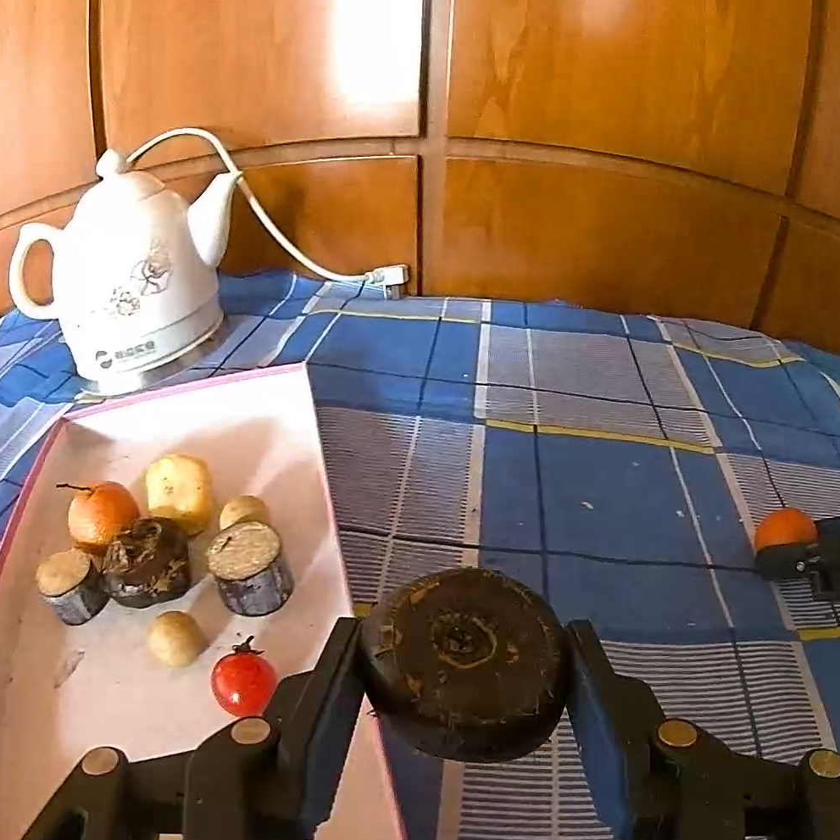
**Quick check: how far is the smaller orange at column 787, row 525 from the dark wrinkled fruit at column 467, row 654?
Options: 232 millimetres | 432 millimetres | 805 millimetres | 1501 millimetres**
232 millimetres

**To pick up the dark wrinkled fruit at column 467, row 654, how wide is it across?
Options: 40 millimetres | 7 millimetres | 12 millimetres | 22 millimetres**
40 millimetres

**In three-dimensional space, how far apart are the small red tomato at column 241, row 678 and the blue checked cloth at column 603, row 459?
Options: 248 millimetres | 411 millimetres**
248 millimetres

